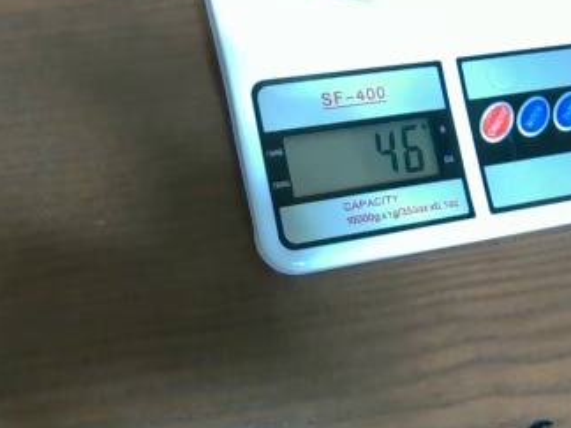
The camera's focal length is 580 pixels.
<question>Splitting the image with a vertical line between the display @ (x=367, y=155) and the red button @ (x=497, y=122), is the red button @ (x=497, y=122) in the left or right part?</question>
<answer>Right</answer>
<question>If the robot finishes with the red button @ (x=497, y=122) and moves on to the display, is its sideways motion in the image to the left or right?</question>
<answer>Left</answer>
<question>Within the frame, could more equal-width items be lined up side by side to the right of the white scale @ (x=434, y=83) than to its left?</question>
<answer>No</answer>
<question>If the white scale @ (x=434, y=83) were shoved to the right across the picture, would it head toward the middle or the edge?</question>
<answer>The edge</answer>
